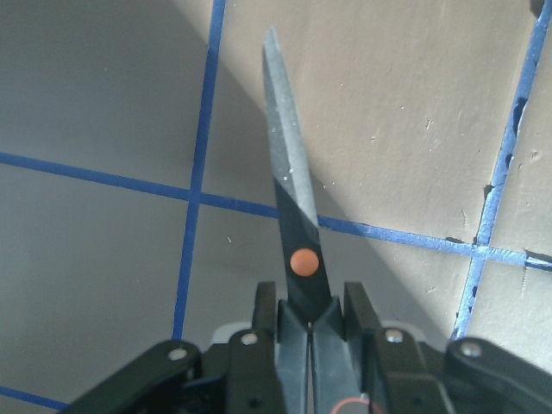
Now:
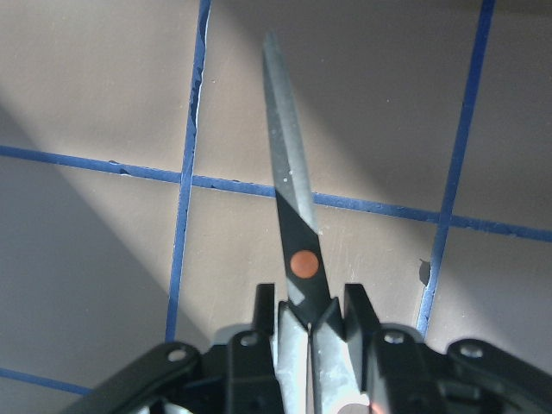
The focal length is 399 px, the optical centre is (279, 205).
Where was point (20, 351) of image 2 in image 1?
[30, 124]
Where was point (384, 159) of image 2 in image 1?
out of view
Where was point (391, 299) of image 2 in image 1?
[482, 35]
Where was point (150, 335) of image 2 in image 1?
[185, 96]
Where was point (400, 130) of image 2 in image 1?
out of view
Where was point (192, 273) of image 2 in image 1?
[238, 13]
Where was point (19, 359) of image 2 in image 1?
[28, 134]
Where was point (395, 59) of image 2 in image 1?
out of view
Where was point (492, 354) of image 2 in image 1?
on the gripper
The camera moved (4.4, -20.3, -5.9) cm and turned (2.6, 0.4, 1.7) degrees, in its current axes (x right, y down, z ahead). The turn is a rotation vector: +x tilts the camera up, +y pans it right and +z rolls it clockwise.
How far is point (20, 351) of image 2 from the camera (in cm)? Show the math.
Match in image 1: (30, 124)
Lens distortion: small
Corrected for the turn = (30, 124) rotated by (-2.6, -0.4, -1.7) degrees = (26, 150)
Shift in y = 150 - 351 = -201 px
Pixels from centre = 150 - 205 = -55 px
Depth = (focal length × move down - pixels from centre × move ahead) / shift = (399 × (-20.3) - (-55) × (-5.9)) / (-201) = (-8099.7 - 324.5) / (-201) = -8424.2 / (-201) = 41.9 cm
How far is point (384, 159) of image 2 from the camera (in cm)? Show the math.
Match in image 1: out of view, so can't triangulate
Depth ≈ 35.5 cm
